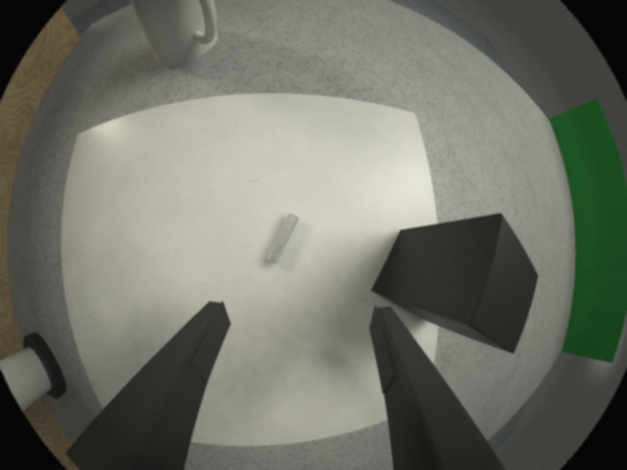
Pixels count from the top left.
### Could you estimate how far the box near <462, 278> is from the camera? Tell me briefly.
8.0cm or so.

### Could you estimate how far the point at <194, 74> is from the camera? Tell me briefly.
13.7cm or so.

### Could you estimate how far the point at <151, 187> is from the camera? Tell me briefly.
12.7cm or so.

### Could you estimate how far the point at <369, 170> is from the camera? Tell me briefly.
16.3cm or so.

